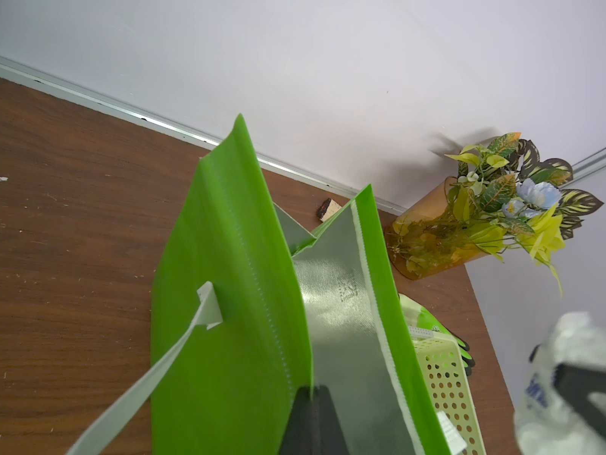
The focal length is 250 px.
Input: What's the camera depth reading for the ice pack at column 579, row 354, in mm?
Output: 153
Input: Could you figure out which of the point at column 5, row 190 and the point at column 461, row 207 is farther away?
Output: point at column 461, row 207
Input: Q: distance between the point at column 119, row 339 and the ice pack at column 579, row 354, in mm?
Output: 397
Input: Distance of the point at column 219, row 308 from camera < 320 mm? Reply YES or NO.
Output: YES
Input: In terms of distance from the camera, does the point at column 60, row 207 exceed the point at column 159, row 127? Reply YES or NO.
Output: NO
